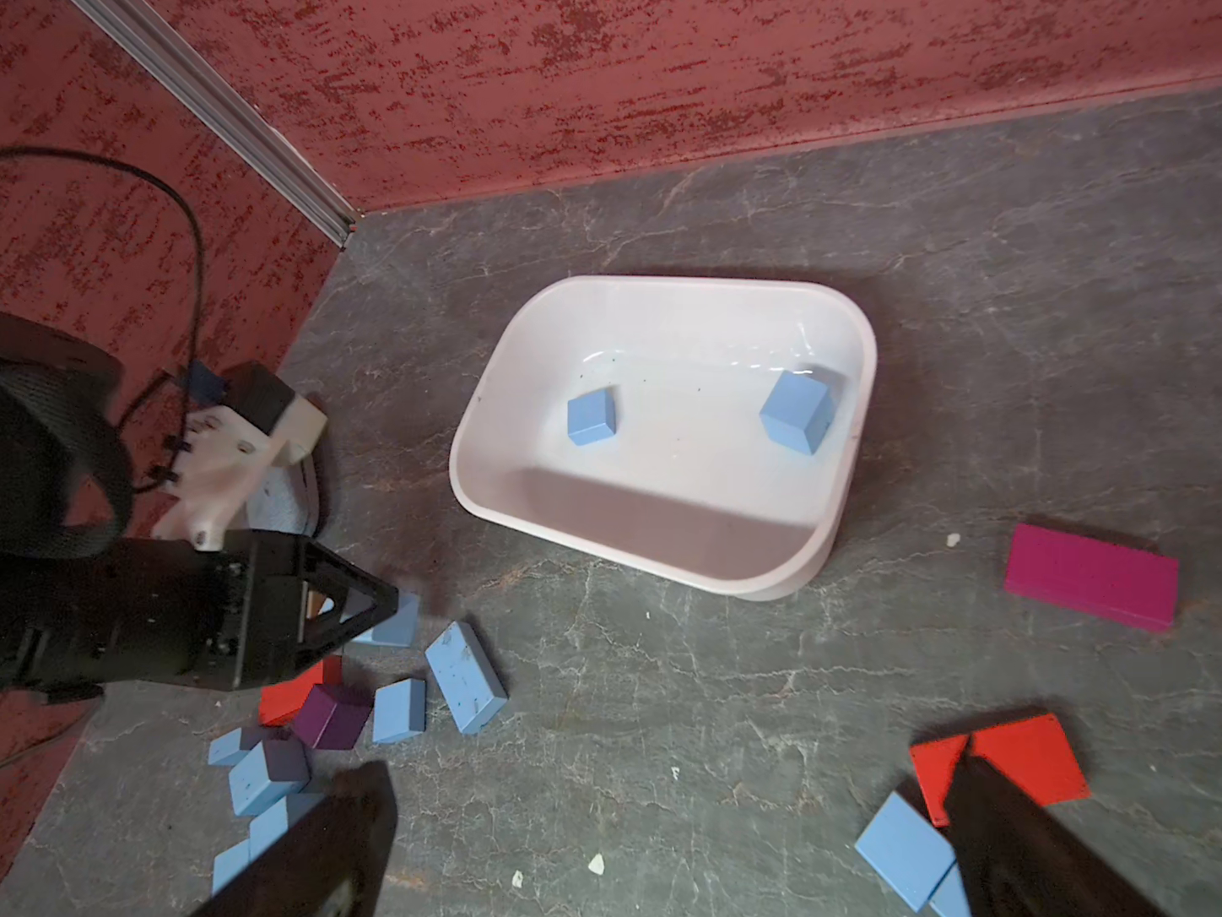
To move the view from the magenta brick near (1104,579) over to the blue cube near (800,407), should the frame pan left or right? Left
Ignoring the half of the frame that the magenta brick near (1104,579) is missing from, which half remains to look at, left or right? Right
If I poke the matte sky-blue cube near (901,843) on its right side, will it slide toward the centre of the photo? Yes
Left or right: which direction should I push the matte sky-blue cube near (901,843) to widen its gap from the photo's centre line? Right
